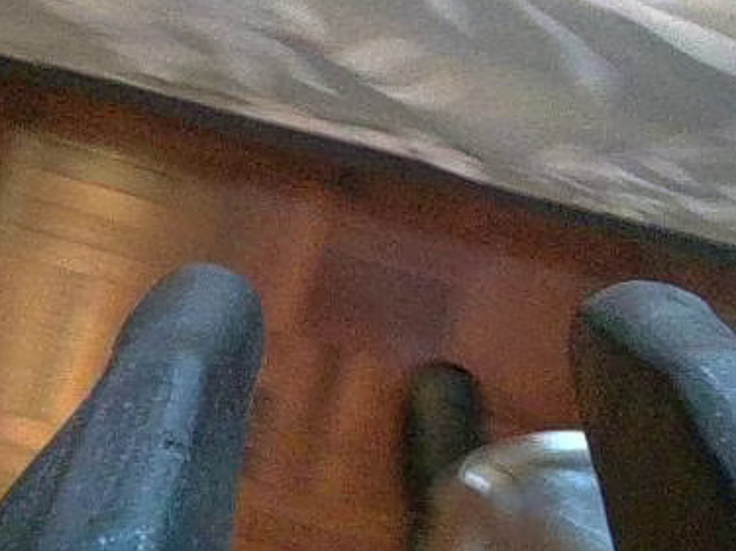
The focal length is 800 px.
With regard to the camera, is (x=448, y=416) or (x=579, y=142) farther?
(x=448, y=416)

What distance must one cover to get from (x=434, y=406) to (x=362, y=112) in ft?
1.058

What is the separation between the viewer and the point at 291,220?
0.676 m

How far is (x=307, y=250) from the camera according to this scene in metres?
0.677

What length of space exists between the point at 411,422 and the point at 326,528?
0.385ft

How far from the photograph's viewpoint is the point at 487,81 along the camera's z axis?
355mm

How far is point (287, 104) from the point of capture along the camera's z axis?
41.4 centimetres

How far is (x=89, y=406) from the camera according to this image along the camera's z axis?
69 mm

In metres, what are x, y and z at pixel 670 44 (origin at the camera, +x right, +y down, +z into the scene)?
(0.119, -0.091, 0.311)

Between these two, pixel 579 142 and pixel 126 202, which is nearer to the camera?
pixel 579 142

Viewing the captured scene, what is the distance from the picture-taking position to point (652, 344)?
0.273ft

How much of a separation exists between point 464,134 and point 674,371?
1.114 feet

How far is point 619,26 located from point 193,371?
0.920 feet

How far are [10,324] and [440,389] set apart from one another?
366mm

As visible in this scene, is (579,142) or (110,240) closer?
(579,142)

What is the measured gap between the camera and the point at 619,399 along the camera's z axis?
0.090m

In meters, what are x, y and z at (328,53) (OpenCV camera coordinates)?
(-0.018, -0.099, 0.353)

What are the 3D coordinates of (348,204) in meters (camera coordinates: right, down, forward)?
(-0.018, -0.060, 0.677)

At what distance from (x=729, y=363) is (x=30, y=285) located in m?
0.672

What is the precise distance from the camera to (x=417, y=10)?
318 mm

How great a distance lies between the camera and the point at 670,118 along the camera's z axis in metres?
0.362
